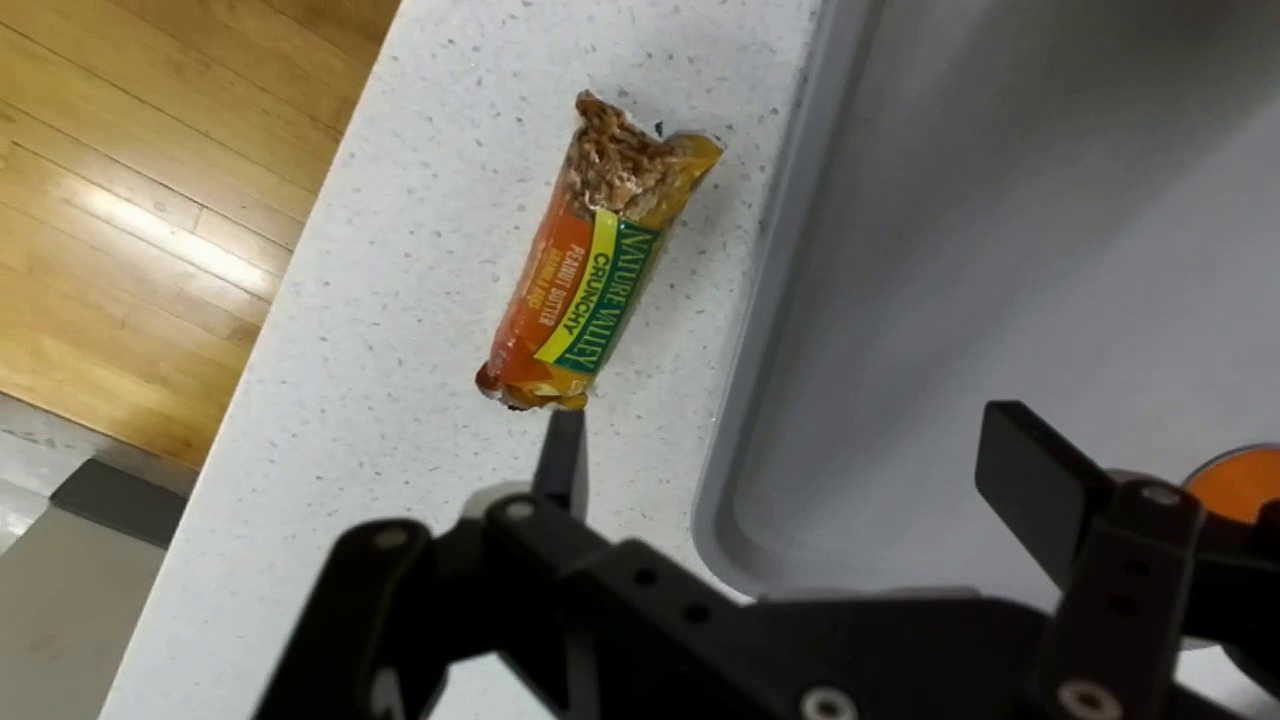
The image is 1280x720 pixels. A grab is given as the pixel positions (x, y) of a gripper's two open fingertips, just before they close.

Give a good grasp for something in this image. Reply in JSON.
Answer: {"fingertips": [[503, 233], [665, 296]]}

